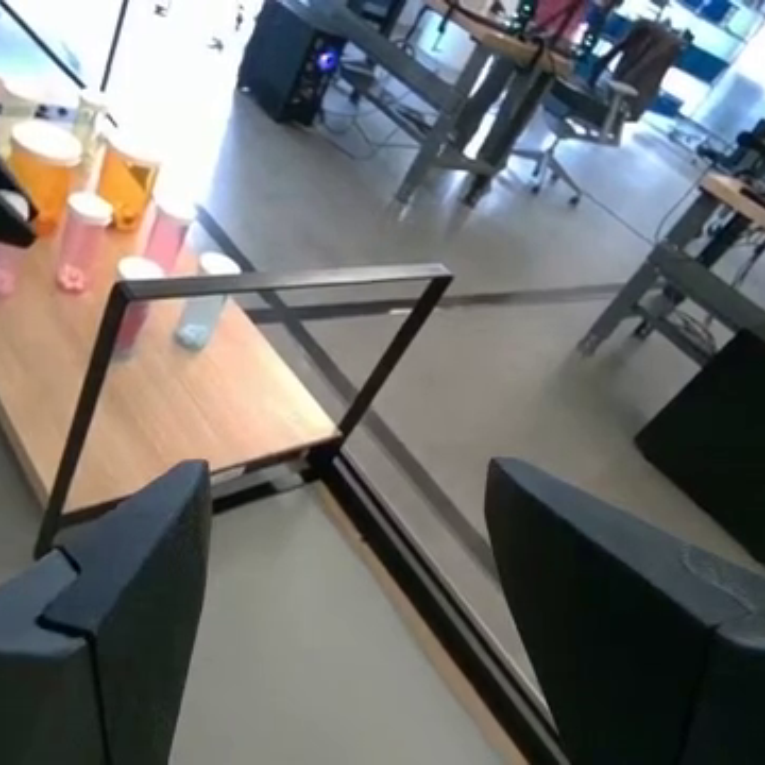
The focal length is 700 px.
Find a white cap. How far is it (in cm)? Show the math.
Location: (37, 137)
Endpoints: (15, 127), (81, 156)
Apparent size = sqrt((81 - 15)**2 + (156 - 127)**2) = 72 px
Real size ~ 4.6 cm
Depth = focal length * real size / apparent size = 700 * 4.6 / 72 = 44.7 cm
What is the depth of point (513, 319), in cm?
287.9
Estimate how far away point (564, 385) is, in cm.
262.7
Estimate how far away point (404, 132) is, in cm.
375.9
